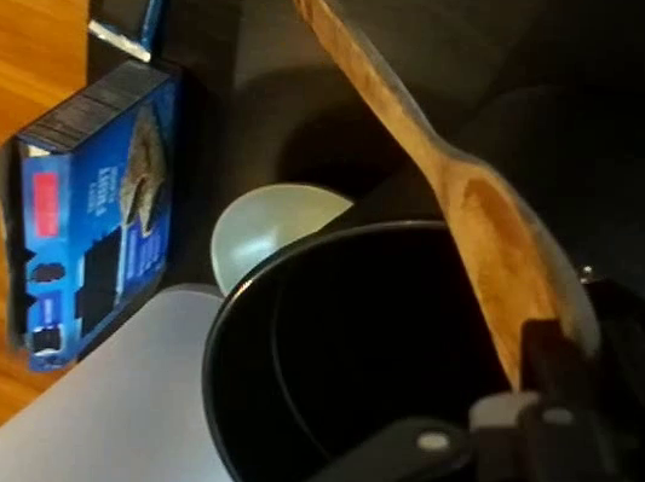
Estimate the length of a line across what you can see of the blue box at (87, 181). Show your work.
Physical size ≈ 20.8 cm
Edge pixels: (77, 357), (94, 83)
Size in the image = √((94 − 77)² + (357 − 83)²) = 275 px
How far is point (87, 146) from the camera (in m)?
0.581
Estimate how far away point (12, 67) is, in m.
1.613
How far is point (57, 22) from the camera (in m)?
1.528
